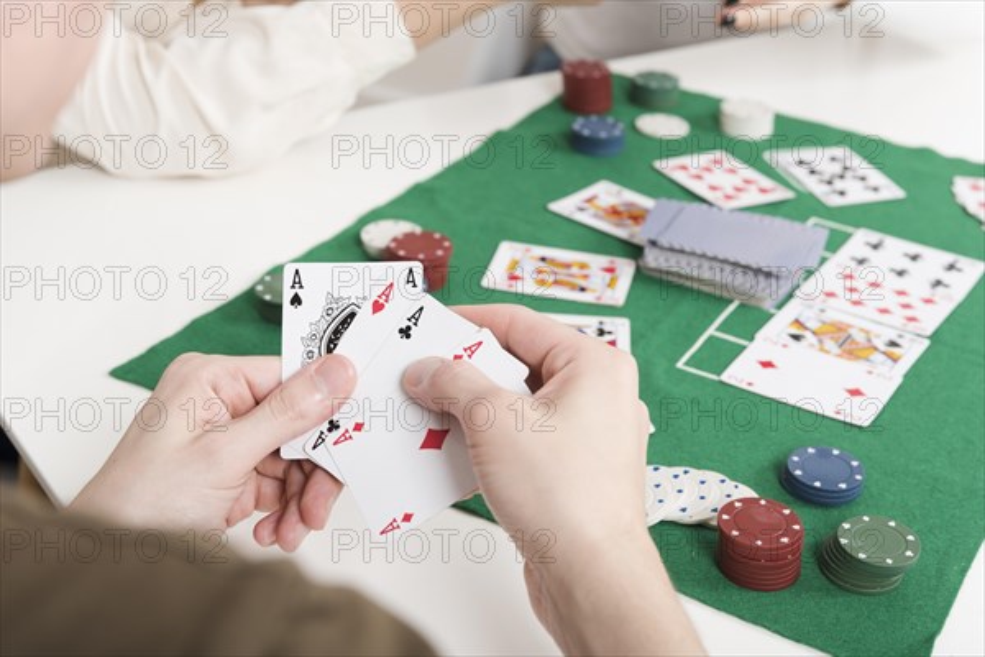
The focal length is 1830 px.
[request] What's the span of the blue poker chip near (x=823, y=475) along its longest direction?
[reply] 0.038m
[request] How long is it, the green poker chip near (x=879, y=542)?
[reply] 0.038m
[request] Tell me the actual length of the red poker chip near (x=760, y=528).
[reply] 0.040m
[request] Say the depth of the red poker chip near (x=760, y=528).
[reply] 0.835m
